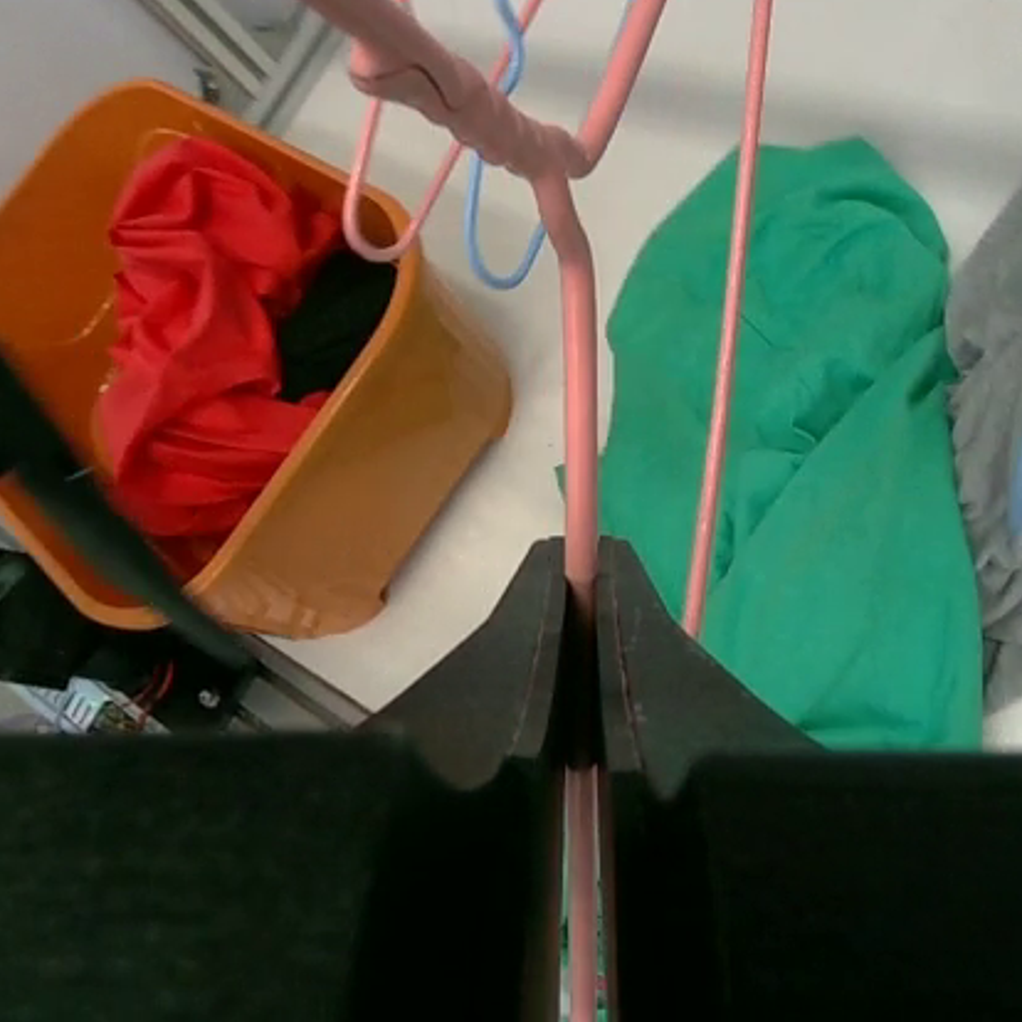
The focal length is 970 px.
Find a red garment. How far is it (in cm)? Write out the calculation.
Location: (218, 250)
Opposite edges: (201, 533), (232, 154)
Size in the image = √((232 - 201)² + (533 - 154)²) = 380 px
Real size ≈ 24.2 cm
Depth = focal length · real size / size in the image = 970 · 24.2 / 380 = 61.8 cm
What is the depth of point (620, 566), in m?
0.13
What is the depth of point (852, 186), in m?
0.58
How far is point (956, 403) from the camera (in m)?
0.47
